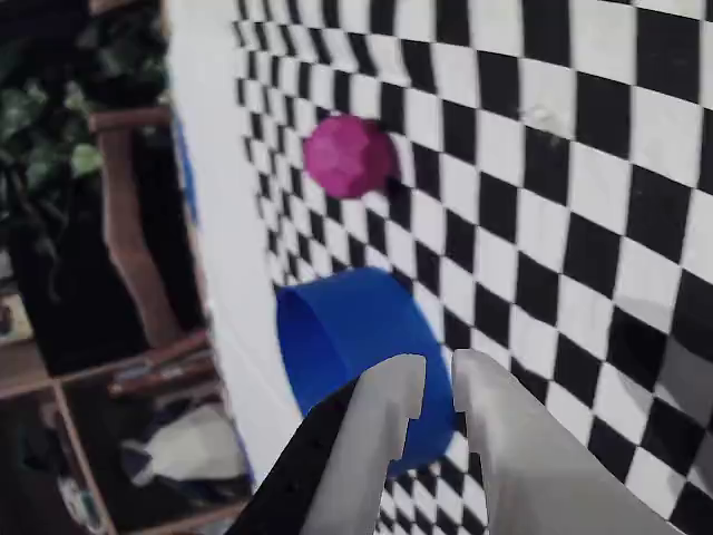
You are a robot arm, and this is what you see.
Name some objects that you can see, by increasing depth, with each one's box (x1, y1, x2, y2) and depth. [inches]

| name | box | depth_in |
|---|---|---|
| magenta faceted ball | [304, 116, 395, 198] | 8.7 |
| blue plastic cup | [277, 268, 455, 476] | 9.4 |
| wooden shelf | [58, 329, 209, 385] | 30.6 |
| green plant | [0, 2, 166, 260] | 32.3 |
| wooden shelf | [0, 340, 52, 399] | 45.1 |

